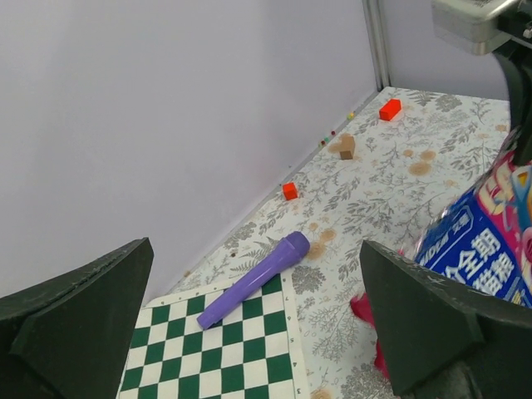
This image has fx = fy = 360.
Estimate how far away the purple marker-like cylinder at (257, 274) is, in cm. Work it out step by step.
Real size ≈ 23.1 cm
Opposite edges: (197, 319), (306, 238)
Size in pixels = √((306 − 197)² + (319 − 238)²) = 136 px
Distance from the camera = focal length × real size ÷ size in pixels = 360 × 23.1 ÷ 136 = 61.1 cm
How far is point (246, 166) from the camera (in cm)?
75.3
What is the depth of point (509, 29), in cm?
18.1
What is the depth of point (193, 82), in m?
0.616
